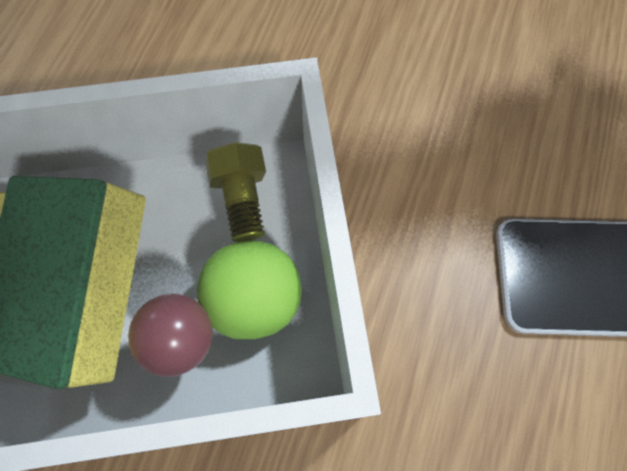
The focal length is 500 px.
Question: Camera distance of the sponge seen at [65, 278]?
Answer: about 23.8 cm

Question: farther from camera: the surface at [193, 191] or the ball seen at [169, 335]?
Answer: the surface at [193, 191]

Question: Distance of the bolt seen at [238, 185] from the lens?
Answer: about 27.6 cm

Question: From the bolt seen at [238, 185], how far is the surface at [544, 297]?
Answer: about 20.2 cm

